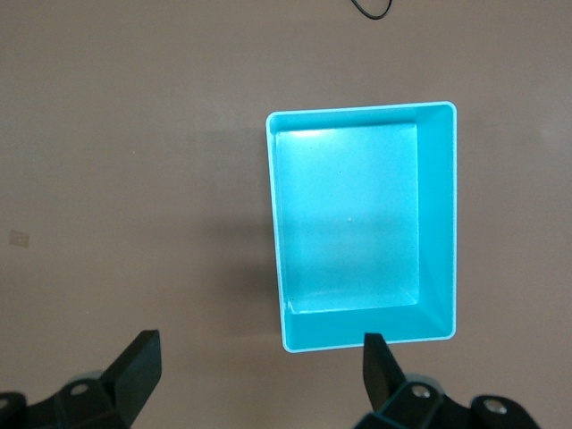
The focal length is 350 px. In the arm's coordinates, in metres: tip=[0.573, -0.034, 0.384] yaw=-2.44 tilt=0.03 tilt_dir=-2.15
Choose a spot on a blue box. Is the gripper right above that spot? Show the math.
Blue box: pixel (438, 224)
Going straight down, the gripper lands at: (272, 227)
Offset right in the image ≈ 0.238 m
Offset up in the image ≈ 0.007 m
Image right, in the arm's axes = (cos(yaw), sin(yaw)) = (cos(-2.44), sin(-2.44)) = (-0.764, -0.645)
Image up, in the arm's axes = (-sin(yaw), cos(yaw)) = (0.645, -0.764)
Move = offset right · image right + offset up · image up = 0.238 · (-0.764, -0.645) + 0.007 · (0.645, -0.764) = (-0.177, -0.159) m
Goal = tip + move = (0.573, -0.034) + (-0.177, -0.159) = (0.396, -0.193) m
Distance to move = √((-0.177)² + (-0.159)²) = 0.238 m
Lined up (within 0.02 m)? 0.238 ≥ 0.02, so no
